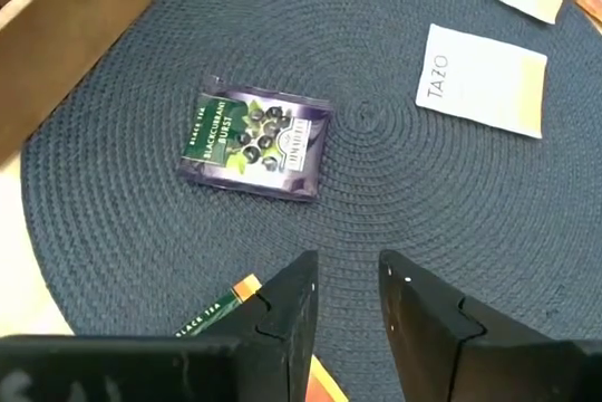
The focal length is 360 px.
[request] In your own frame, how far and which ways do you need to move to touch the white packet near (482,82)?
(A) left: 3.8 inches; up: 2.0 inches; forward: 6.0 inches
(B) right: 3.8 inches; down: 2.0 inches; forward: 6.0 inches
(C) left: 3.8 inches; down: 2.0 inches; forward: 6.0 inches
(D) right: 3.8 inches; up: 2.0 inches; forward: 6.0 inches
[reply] (D) right: 3.8 inches; up: 2.0 inches; forward: 6.0 inches
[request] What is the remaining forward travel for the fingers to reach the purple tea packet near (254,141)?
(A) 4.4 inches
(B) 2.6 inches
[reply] (A) 4.4 inches
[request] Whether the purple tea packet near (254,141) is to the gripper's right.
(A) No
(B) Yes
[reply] (A) No
